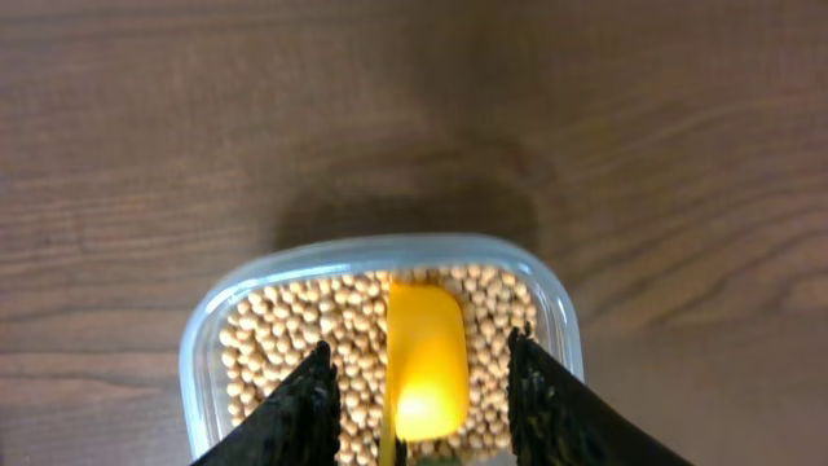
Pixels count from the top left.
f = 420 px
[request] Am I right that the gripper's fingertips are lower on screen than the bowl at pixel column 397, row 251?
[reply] Yes.
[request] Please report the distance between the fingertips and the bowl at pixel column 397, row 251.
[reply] Around 79 mm, I'd say.
